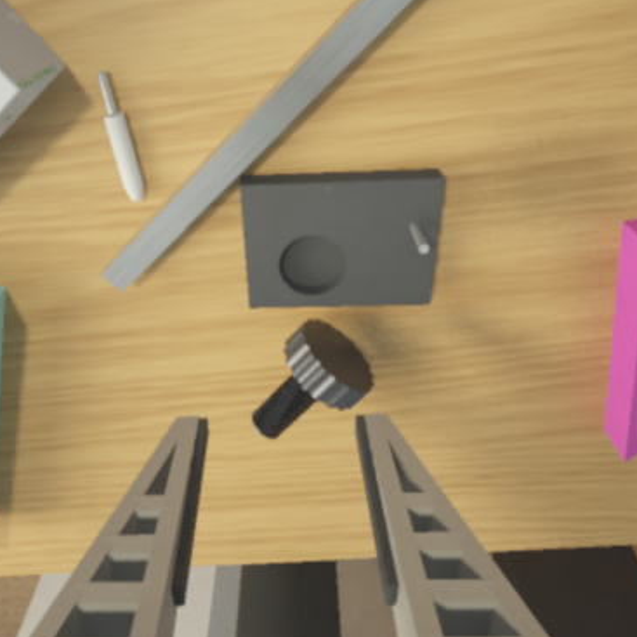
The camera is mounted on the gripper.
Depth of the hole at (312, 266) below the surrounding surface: 1 centimeter
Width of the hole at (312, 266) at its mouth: 3 centimeters
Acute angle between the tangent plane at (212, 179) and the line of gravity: 90°
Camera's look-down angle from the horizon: 57°
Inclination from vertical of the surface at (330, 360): 0°
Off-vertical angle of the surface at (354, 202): 90°
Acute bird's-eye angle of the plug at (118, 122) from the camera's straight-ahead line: 3°
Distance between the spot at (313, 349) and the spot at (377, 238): 6 centimeters
